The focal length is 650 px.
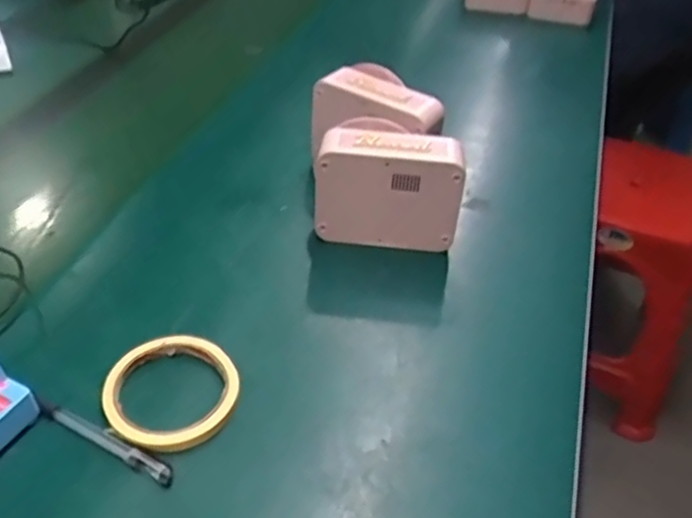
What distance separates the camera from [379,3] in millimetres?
1395

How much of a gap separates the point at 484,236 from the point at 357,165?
19.9 centimetres

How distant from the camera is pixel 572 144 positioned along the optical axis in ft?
3.49

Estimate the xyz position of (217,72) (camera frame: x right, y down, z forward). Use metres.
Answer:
(-0.182, -0.265, 0.929)

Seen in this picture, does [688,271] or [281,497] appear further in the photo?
[688,271]

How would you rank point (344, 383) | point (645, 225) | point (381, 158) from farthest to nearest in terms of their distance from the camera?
1. point (645, 225)
2. point (381, 158)
3. point (344, 383)

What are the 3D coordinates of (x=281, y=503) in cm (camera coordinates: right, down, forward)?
(-4.2, 15.7, 42.0)

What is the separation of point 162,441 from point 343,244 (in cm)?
24.5

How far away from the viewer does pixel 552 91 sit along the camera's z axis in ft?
3.25

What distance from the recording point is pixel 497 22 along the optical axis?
1037 mm

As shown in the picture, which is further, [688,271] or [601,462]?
[601,462]

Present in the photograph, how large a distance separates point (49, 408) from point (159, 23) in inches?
27.58

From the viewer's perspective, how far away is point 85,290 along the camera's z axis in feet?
1.76

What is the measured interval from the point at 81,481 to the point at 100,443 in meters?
0.03

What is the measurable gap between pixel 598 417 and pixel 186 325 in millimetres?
1038

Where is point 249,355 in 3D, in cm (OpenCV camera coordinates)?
(-7.5, 7.5, 50.5)

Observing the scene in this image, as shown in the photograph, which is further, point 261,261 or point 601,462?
point 601,462

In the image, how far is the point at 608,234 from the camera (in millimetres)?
1118

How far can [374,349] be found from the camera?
1.671 feet

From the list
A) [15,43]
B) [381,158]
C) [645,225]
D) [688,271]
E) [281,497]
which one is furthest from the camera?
[645,225]

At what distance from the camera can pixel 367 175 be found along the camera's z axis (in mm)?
563

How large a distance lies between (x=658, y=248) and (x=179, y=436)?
2.947ft

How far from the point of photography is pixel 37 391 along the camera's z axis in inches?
18.16
